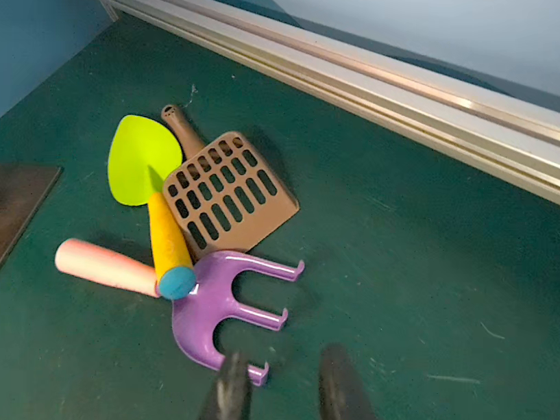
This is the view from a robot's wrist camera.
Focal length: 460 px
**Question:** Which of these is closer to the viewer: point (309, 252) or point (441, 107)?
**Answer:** point (441, 107)

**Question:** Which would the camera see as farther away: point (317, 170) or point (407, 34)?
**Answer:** point (317, 170)

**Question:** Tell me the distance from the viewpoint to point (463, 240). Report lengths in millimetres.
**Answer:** about 312 millimetres

